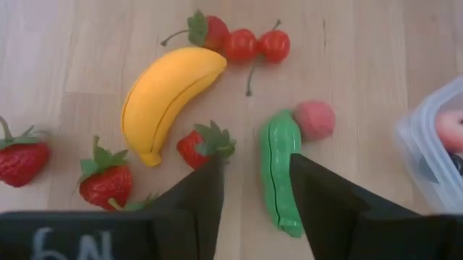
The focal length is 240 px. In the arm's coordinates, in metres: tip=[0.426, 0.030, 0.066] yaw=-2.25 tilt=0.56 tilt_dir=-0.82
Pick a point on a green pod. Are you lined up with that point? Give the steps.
Green pod: at (278, 173)
Where the gripper would land: (235, 171)
Gap right in the image ≈ 0.027 m
Gap up in the image ≈ -0.002 m
Image right, in the arm's axes = (cos(yaw), sin(yaw)) = (cos(-2.25), sin(-2.25)) = (-0.628, -0.778)
Image up, in the arm's axes = (-sin(yaw), cos(yaw)) = (0.778, -0.628)
Move = gap right × image right + gap up × image up = 0.027 × (-0.628, -0.778) + (-0.002) × (0.778, -0.628) = (-0.019, -0.020) m
Target = tip + move = (0.426, 0.030) + (-0.019, -0.020) = (0.407, 0.010) m
Length of the move = √((-0.019)² + (-0.020)²) = 0.028 m
Lined up (within 0.02 m)? 0.028 ≥ 0.02, so no
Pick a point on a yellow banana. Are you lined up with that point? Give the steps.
Yellow banana: at (170, 97)
Where the gripper would land: (235, 171)
Gap right in the image ≈ -0.047 m
Gap up in the image ≈ 0.048 m
Image right, in the arm's axes = (cos(yaw), sin(yaw)) = (cos(-2.25), sin(-2.25)) = (-0.628, -0.778)
Image up, in the arm's axes = (-sin(yaw), cos(yaw)) = (0.778, -0.628)
Move = gap right × image right + gap up × image up = -0.047 × (-0.628, -0.778) + 0.048 × (0.778, -0.628) = (0.067, 0.006) m
Target = tip + move = (0.426, 0.030) + (0.067, 0.006) = (0.493, 0.036) m
Length of the move = √(0.067² + 0.006²) = 0.067 m
Lined up (within 0.02 m)? 0.067 ≥ 0.02, so no
